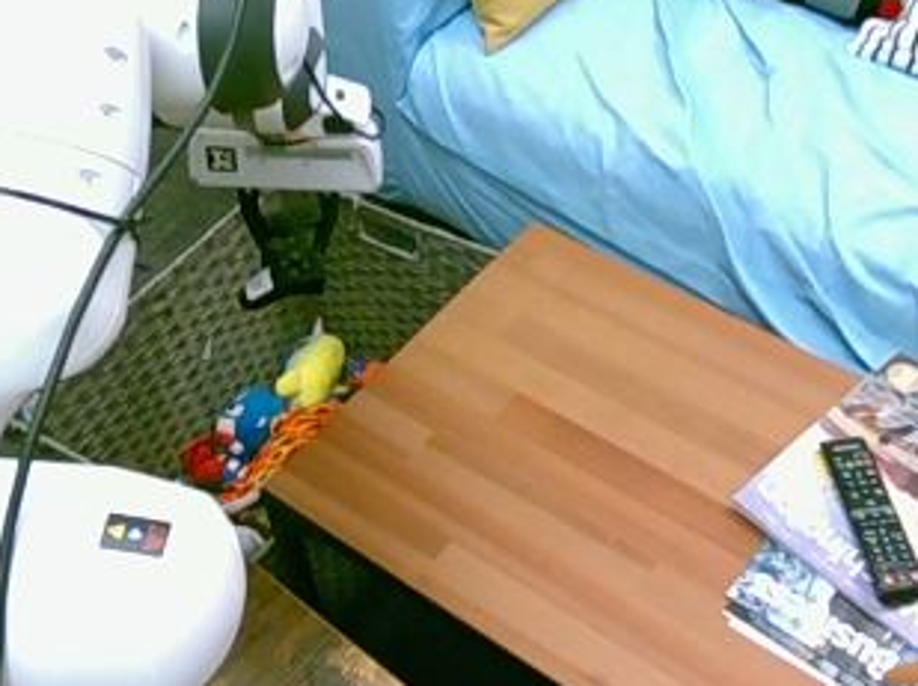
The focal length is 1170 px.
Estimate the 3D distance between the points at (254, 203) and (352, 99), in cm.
16.5
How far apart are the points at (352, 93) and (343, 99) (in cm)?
1.9
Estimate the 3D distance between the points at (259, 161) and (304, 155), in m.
0.047
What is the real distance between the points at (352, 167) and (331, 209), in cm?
6.6
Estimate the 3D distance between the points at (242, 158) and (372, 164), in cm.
13.5
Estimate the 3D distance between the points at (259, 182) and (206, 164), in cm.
5.7
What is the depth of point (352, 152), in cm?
120.0
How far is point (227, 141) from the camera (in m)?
1.187
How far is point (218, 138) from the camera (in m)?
1.184
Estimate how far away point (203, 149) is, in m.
1.194
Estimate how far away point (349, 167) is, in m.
1.209
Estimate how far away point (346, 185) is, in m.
1.224
